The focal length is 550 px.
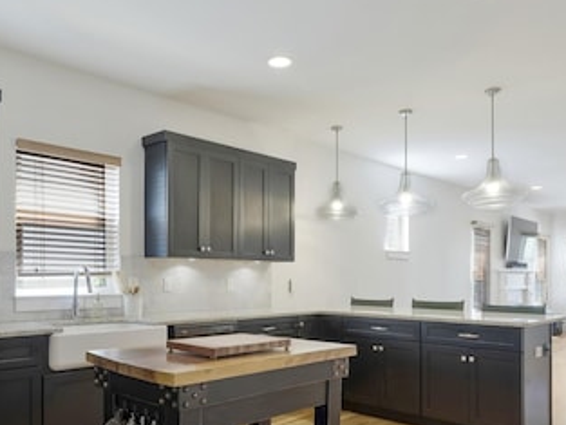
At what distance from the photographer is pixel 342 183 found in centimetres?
674

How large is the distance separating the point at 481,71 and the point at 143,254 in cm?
295

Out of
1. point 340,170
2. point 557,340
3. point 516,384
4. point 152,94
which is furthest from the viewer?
point 557,340

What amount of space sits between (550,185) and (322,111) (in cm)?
541

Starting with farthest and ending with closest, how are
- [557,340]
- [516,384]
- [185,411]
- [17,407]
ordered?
[557,340], [516,384], [17,407], [185,411]

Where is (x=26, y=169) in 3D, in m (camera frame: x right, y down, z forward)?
(-1.82, -0.30, 3.83)

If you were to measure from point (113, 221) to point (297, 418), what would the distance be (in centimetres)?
233

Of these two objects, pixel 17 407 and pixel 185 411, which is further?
pixel 17 407

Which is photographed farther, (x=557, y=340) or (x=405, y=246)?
(x=557, y=340)

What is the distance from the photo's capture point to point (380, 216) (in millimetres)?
7393

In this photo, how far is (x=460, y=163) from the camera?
7.54 meters

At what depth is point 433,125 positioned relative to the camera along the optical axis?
18.9ft

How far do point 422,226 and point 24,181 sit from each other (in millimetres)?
5891

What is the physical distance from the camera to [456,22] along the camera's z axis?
11.5 ft

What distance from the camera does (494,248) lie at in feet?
34.0

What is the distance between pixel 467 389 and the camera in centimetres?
416

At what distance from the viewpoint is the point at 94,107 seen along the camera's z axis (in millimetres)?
4278

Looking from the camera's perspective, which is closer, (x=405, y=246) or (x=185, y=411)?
(x=185, y=411)

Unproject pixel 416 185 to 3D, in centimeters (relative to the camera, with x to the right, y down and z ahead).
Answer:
(193, -36, 820)

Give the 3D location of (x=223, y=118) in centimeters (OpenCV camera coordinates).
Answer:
(-59, -88, 539)

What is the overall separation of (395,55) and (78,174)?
246 cm

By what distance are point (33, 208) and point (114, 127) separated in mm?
956

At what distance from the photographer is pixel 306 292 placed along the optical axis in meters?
6.09
